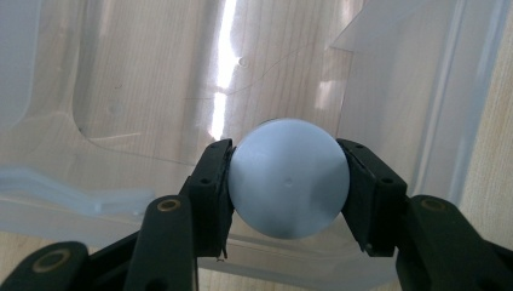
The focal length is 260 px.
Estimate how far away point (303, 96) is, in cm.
16.7
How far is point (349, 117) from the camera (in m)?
0.168
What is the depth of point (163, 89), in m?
0.168
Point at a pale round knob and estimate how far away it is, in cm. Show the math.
Pixel: (289, 170)
Edge pixels: (229, 178), (349, 178)
Span in pixels = 349 − 229 = 120 px
Physical span ≈ 4.0 cm
Depth = focal length × physical span ÷ span in pixels = 260 × 4.0 ÷ 120 = 8.7 cm
